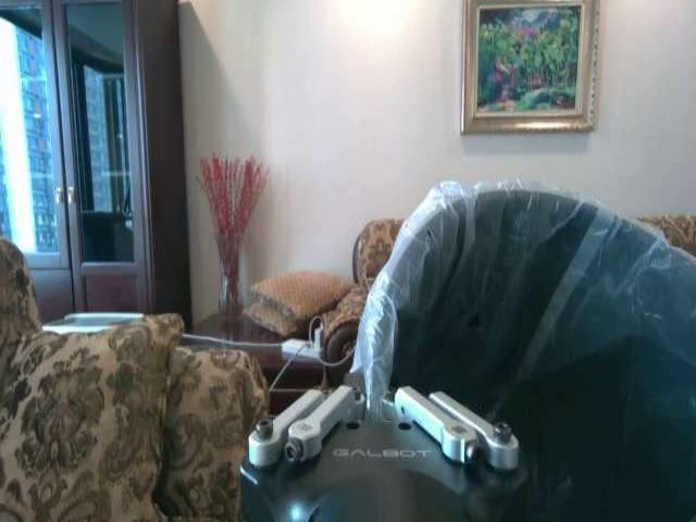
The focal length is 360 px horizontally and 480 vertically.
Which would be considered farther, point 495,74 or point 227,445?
point 495,74

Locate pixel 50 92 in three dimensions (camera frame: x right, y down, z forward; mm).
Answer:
(-1601, -679, 1840)

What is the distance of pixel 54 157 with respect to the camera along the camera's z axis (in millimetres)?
1872

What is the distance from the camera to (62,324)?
165.0 centimetres

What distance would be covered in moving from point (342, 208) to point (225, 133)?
32.70 inches

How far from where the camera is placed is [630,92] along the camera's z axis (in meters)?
2.103

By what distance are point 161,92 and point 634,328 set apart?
2317 millimetres

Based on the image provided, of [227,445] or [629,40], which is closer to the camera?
[227,445]

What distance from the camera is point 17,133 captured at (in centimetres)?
191.0

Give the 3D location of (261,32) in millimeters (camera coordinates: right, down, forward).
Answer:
(-587, -1097, 2205)

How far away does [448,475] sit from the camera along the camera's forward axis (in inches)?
4.82

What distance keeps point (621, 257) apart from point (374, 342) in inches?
6.53

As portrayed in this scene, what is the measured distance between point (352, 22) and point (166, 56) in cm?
111.5

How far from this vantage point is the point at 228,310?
82.09 inches

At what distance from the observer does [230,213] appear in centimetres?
209.6

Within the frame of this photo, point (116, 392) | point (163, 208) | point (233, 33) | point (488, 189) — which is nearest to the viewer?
point (488, 189)

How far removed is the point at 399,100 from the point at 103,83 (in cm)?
165.6

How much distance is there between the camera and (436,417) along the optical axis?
0.470 feet

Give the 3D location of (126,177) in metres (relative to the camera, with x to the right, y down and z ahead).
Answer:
(-1.250, -0.359, 1.918)

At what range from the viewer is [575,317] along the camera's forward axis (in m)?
0.245

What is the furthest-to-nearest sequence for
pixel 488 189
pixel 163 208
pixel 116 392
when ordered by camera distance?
pixel 163 208 > pixel 116 392 > pixel 488 189

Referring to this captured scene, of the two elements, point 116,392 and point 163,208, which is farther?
point 163,208

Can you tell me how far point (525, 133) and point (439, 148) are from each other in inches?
20.58
